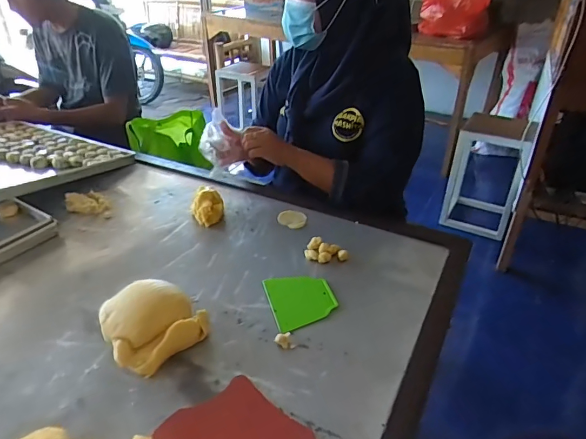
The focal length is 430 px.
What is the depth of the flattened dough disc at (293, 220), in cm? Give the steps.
Endpoints: (277, 216), (306, 222)
Real size ≈ 6.3 cm
Size in the image = √((306 − 277)² + (222 − 216)²) = 30 px
Distance = focal length × real size / size in the image = 430 × 6.3 / 30 = 90.3 cm
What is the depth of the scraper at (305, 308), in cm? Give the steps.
Endpoints: (270, 308), (330, 287)
Real size ≈ 10.5 cm
Size in the image = √((330 − 270)² + (308 − 287)²) = 64 px
Distance = focal length × real size / size in the image = 430 × 10.5 / 64 = 70.5 cm
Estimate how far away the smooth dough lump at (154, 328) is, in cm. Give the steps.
Endpoints: (121, 367), (204, 309)
Real size ≈ 15.1 cm
Size in the image = √((204 − 121)² + (367 − 309)²) = 101 px
Distance = focal length × real size / size in the image = 430 × 15.1 / 101 = 64.3 cm
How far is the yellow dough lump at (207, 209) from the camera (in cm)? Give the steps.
Endpoints: (207, 186), (207, 227)
Real size ≈ 8.9 cm
Size in the image = 227 − 186 = 41 px
Distance = focal length × real size / size in the image = 430 × 8.9 / 41 = 93.3 cm
